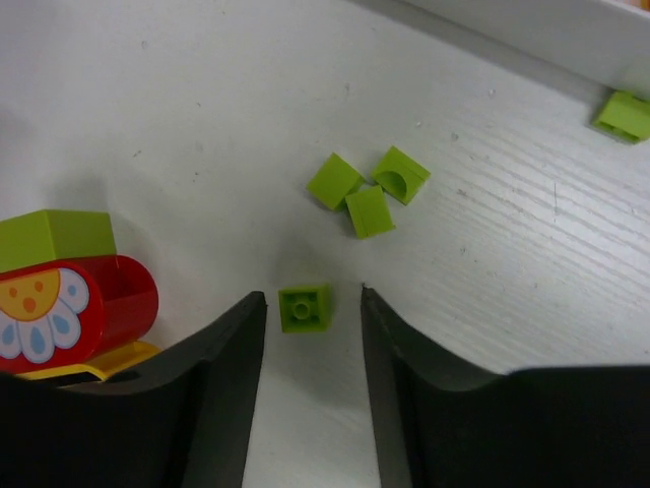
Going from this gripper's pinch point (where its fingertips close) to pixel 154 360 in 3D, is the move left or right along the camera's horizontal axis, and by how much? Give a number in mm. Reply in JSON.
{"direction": "left", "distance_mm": 32}

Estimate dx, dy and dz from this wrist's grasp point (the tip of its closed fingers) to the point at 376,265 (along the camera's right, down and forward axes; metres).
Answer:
(0.024, -0.012, 0.002)

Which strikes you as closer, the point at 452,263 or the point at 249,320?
the point at 249,320

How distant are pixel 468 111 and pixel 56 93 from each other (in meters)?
0.176

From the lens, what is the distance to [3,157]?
7.29 inches

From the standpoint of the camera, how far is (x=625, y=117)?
125 mm

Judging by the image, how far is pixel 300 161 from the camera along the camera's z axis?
6.12 inches

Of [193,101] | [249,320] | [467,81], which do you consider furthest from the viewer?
[193,101]

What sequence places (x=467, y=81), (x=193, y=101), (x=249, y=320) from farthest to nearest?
(x=193, y=101), (x=467, y=81), (x=249, y=320)

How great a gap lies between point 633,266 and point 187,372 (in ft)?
0.468

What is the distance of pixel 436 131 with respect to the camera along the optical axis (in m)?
0.144

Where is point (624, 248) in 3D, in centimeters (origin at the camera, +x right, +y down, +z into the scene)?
(10.0, 0.1, 13.3)

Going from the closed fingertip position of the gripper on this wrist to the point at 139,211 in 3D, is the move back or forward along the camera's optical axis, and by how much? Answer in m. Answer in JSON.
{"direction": "forward", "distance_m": 0.022}

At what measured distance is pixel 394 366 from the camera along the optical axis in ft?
0.260

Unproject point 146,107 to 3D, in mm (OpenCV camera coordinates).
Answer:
(-76, -59, 168)

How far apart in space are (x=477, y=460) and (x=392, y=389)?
32 millimetres

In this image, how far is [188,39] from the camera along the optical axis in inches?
6.41

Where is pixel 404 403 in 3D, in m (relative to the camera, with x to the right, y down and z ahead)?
(0.012, 0.024, 0.061)

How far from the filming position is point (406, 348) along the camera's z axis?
0.295 feet

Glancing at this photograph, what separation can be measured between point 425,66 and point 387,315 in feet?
0.300

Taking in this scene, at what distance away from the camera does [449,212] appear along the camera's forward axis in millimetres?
145

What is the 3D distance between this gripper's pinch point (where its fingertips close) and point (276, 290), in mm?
18

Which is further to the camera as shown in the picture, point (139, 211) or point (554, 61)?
point (139, 211)

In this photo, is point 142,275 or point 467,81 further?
point 142,275

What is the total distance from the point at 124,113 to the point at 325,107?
8.8cm

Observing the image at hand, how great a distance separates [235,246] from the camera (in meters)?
0.163

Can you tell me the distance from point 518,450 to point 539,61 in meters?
0.142
